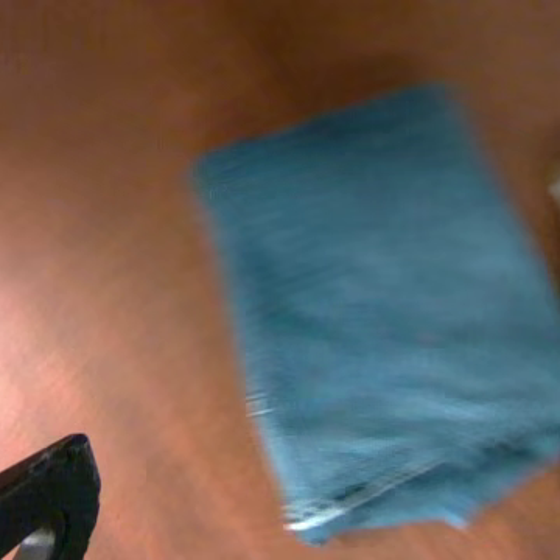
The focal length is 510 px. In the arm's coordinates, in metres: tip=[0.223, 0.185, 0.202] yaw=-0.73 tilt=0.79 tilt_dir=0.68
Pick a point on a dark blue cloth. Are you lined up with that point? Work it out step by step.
Dark blue cloth: pixel (423, 375)
Where the gripper would land if lowered straight down: (291, 455)
Error right in the image: about 0.066 m
Error up in the image: about 0.039 m
Image right, in the arm's axes = (cos(yaw), sin(yaw)) = (cos(-0.73), sin(-0.73)) = (0.745, -0.667)
Image up, in the arm's axes = (-sin(yaw), cos(yaw)) = (0.667, 0.745)
Move = error right * image right + error up * image up = 0.066 * (0.745, -0.667) + 0.039 * (0.667, 0.745) = (0.075, -0.015) m
Goal = tip + move = (0.223, 0.185) + (0.075, -0.015) = (0.298, 0.170) m
Length of the move = sqrt(0.075^2 + (-0.015)^2) = 0.076 m
Lined up (within 0.02 m)? 0.076 >= 0.02, so no
